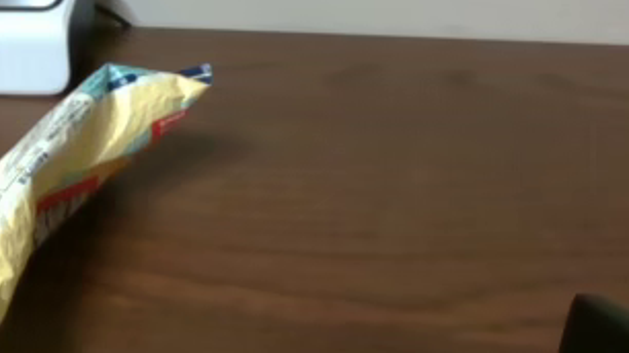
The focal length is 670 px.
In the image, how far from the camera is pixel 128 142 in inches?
14.20

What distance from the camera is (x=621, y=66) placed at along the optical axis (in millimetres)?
562

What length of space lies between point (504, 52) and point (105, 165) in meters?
0.362

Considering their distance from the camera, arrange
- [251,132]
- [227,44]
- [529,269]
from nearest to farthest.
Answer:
[529,269], [251,132], [227,44]

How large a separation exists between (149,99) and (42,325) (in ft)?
0.435

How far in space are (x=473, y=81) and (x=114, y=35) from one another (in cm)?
31.1

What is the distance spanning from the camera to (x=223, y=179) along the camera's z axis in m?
0.409

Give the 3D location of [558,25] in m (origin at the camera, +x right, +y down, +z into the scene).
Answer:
(0.201, -0.128, 0.588)

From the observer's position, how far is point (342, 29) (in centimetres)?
59.6

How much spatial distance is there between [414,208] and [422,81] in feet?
0.536

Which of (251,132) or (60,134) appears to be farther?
(251,132)

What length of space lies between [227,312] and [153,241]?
0.067 meters

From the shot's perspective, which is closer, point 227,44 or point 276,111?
point 276,111

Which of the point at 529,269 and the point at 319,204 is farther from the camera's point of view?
the point at 319,204

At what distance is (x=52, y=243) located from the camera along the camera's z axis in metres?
0.355

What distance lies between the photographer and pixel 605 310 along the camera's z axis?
0.310 ft

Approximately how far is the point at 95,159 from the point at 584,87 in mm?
369

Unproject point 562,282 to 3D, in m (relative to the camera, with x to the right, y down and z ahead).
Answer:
(0.119, 0.051, 0.355)

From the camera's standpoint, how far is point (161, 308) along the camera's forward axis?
32.2 cm

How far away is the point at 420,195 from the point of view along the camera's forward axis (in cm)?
40.6

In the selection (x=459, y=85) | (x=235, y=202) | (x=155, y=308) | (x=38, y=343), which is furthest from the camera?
(x=459, y=85)

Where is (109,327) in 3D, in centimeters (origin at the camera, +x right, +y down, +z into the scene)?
(-9.7, 7.1, 31.0)

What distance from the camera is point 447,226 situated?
1.262ft
